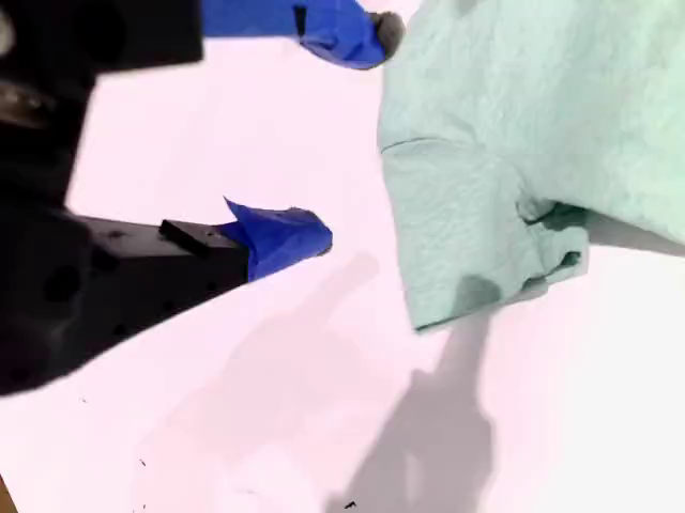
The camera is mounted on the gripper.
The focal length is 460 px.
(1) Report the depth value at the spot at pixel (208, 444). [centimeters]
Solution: The spot at pixel (208, 444) is at a depth of 21.8 centimeters.
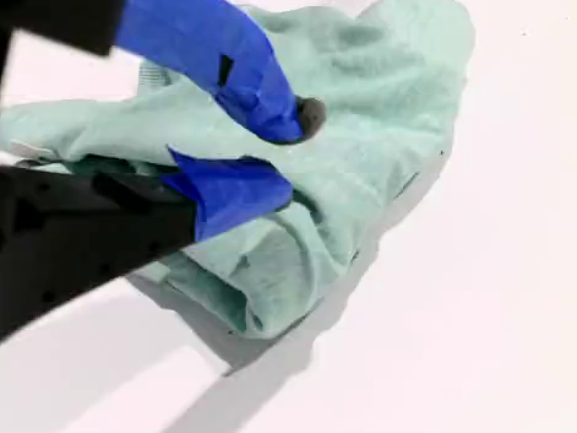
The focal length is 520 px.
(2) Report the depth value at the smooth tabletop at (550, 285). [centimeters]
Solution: The smooth tabletop at (550, 285) is at a depth of 16.0 centimeters.
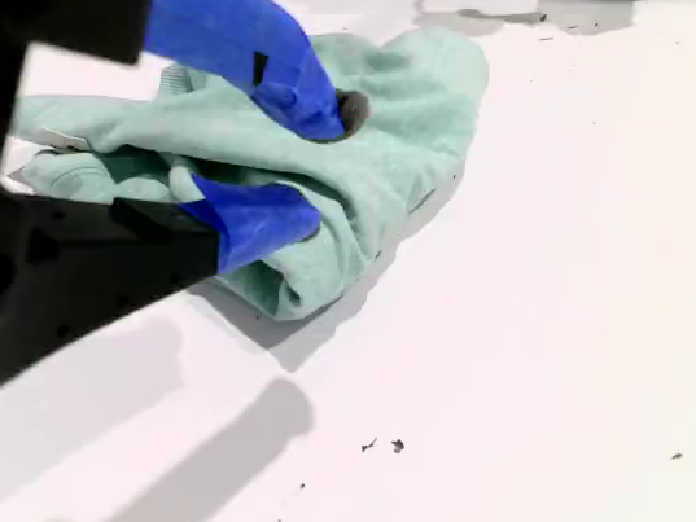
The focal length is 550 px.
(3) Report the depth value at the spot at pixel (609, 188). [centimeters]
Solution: The spot at pixel (609, 188) is at a depth of 20.5 centimeters.
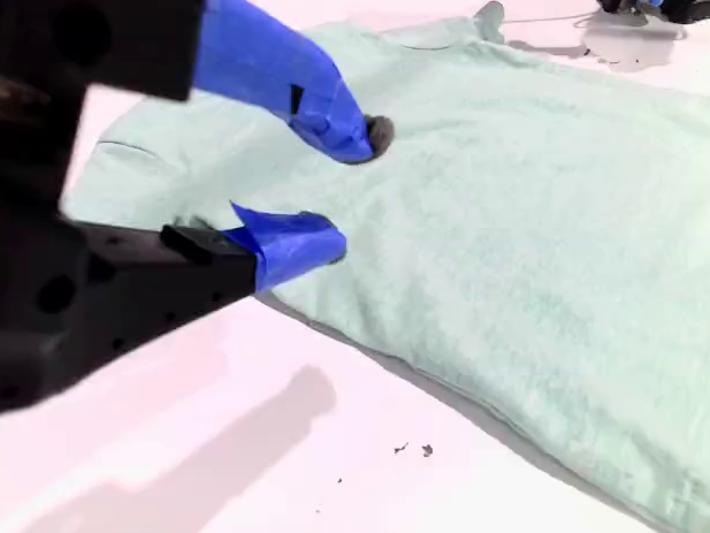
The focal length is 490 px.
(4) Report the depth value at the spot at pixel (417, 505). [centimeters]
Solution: The spot at pixel (417, 505) is at a depth of 12.4 centimeters.
